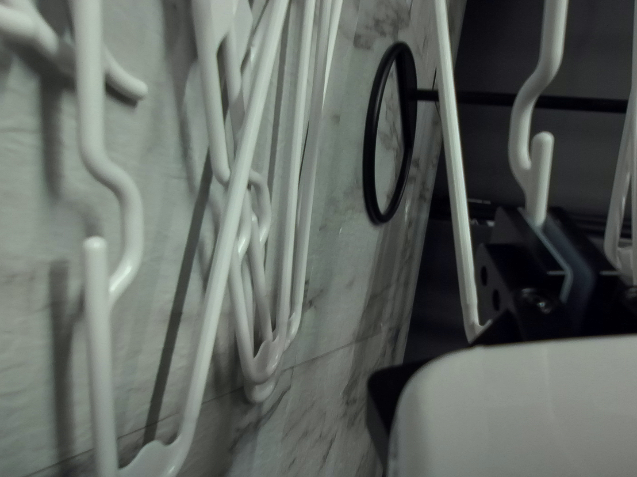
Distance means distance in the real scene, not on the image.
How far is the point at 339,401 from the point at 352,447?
11.1 centimetres

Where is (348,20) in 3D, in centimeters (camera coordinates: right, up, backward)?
(1.8, 13.1, -28.4)

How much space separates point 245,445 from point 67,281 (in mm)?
153

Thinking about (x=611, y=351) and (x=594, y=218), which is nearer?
(x=611, y=351)

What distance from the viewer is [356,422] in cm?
48.9

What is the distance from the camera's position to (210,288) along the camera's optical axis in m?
0.17

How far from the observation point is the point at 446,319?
0.82m

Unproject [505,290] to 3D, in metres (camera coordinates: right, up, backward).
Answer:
(0.049, -0.013, -0.120)

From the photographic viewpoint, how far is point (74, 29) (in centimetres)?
10.5

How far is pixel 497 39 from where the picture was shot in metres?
0.85

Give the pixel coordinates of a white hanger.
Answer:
[539,182]

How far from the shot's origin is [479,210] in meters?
0.84

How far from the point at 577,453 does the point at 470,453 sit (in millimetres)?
13

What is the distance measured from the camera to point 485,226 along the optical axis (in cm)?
82.4

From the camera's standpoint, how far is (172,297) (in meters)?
0.16

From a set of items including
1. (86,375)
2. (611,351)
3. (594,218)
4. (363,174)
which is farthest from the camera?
(594,218)

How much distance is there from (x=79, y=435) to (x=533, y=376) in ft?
0.39

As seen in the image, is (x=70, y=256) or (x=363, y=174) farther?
(x=363, y=174)
